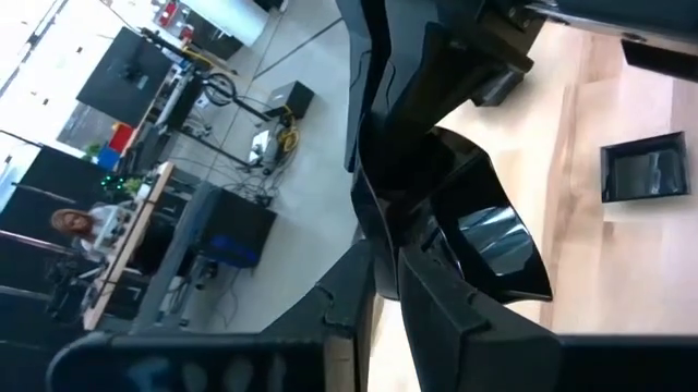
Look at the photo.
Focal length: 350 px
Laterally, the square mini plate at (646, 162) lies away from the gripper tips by 0.260 m to the right.
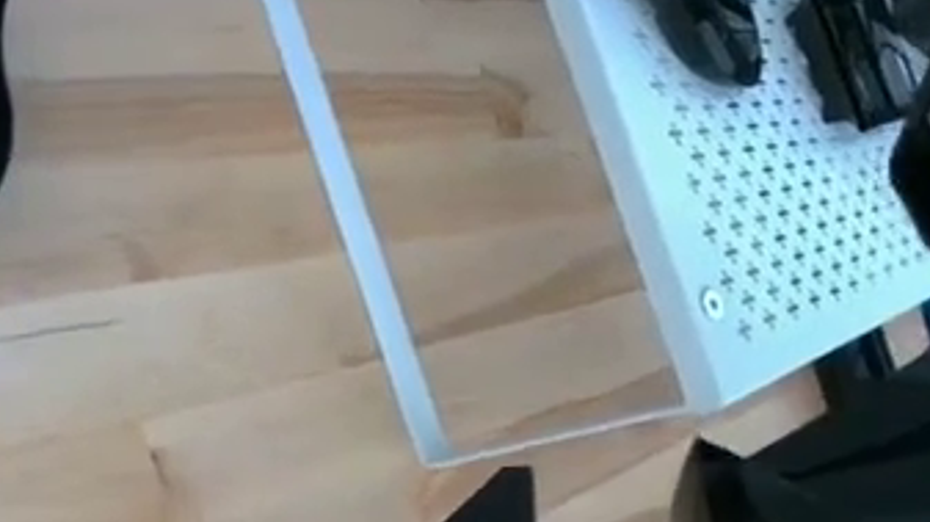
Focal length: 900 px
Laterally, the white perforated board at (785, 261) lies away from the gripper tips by 0.064 m to the right.
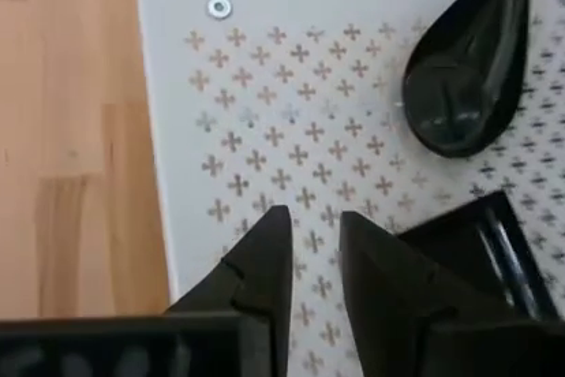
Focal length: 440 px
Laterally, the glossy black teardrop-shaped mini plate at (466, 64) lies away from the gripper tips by 0.062 m to the right.
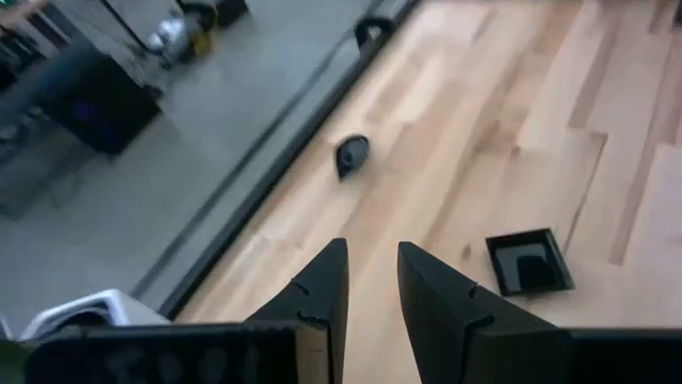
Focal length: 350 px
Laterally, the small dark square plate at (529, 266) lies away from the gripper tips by 0.166 m to the right.
